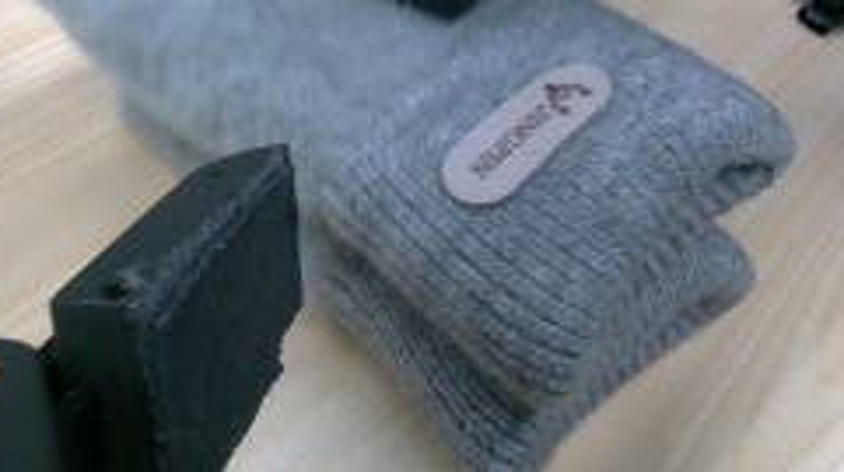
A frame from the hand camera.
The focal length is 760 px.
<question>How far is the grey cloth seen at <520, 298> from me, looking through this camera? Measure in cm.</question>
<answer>12.9 centimetres</answer>
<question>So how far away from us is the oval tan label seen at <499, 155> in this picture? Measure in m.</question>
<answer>0.139 metres</answer>
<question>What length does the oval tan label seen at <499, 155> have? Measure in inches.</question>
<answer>1.4 inches</answer>
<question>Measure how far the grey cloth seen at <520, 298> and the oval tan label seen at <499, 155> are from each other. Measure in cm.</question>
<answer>2.7 centimetres</answer>
